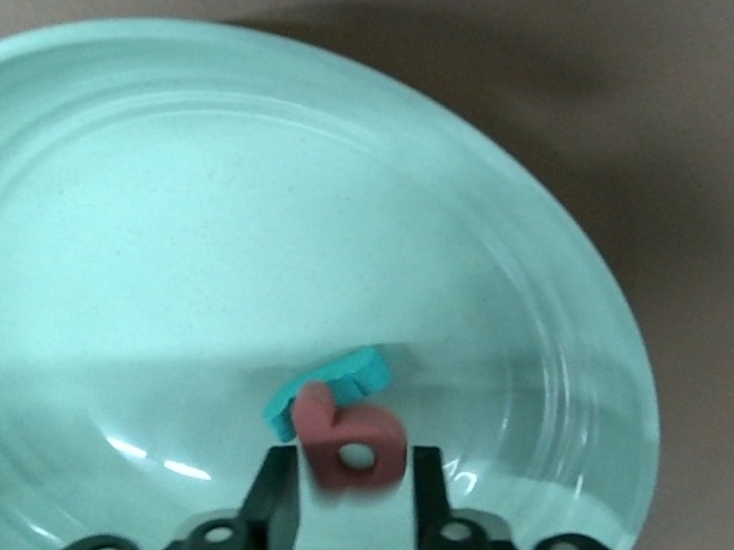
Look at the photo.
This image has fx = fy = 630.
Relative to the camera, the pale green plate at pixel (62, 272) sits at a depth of 15.8 cm.
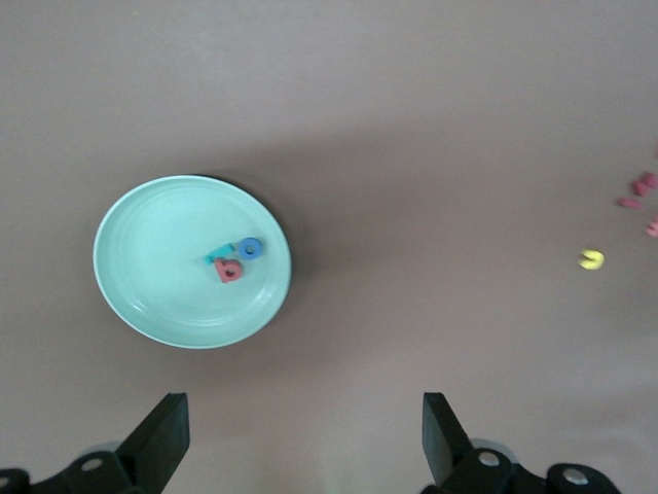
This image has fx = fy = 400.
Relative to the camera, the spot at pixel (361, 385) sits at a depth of 53.6 cm.
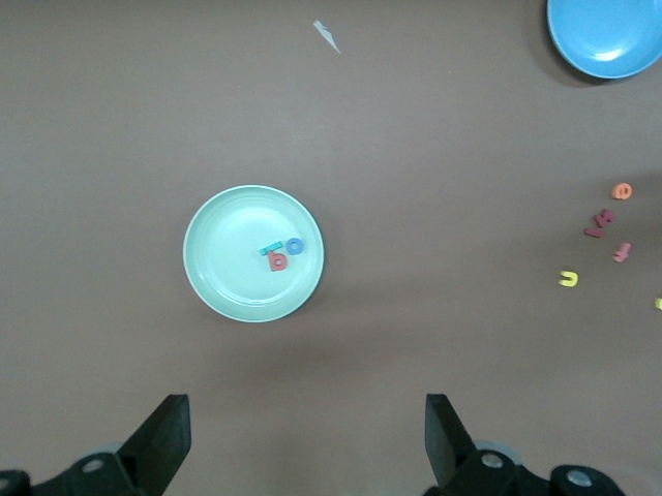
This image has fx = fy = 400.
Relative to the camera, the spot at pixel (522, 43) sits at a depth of 58.2 cm.
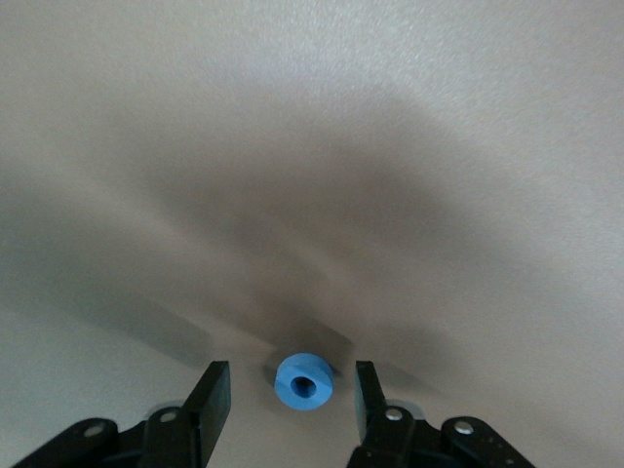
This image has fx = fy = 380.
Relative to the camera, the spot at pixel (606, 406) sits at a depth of 16.1 cm.
